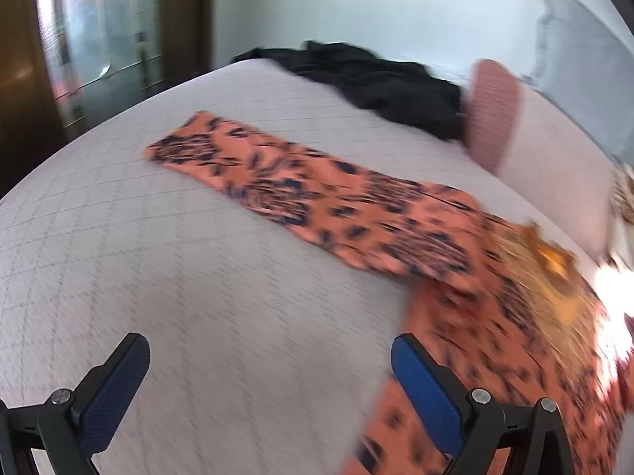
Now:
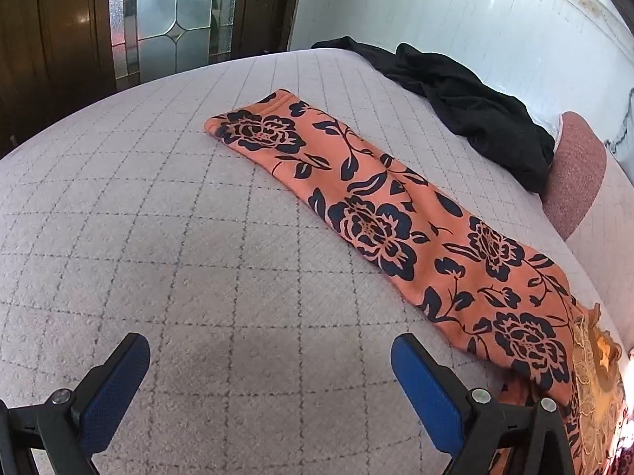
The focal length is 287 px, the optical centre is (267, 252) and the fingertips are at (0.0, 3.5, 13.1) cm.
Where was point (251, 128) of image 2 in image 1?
[179, 148]
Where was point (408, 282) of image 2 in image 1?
[305, 227]
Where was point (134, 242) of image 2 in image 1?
[108, 243]
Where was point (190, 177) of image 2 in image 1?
[139, 193]
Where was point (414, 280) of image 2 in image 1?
[310, 226]
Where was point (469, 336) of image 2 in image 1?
[367, 257]
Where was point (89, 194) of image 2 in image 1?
[70, 220]
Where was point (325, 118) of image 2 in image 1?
[236, 126]
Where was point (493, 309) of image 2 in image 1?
[391, 235]
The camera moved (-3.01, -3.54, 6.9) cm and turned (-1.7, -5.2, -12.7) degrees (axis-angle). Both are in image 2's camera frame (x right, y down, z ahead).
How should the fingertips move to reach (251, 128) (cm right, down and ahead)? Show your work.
Same point in image 1: (179, 148)
Lens distortion: too large to triangulate
Depth ~ 23.2 cm
Right of the camera ~ -1.4 cm
Down from the camera ~ -10.7 cm
From the fingertips = (right, down, depth) - fingertips = (-1.4, -10.7, 23.2) - (0.0, 3.5, 13.1) = (-1.4, -14.2, 10.1) cm
Between the fingers? no
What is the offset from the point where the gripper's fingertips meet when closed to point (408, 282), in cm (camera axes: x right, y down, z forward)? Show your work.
Same point in image 1: (305, 227)
Lens distortion: too large to triangulate
Depth ~ 15.9 cm
Right of the camera ~ 8.6 cm
Down from the camera ~ 1.8 cm
From the fingertips = (right, down, depth) - fingertips = (8.6, 1.8, 15.9) - (0.0, 3.5, 13.1) = (8.6, -1.7, 2.8) cm
Between the fingers? no
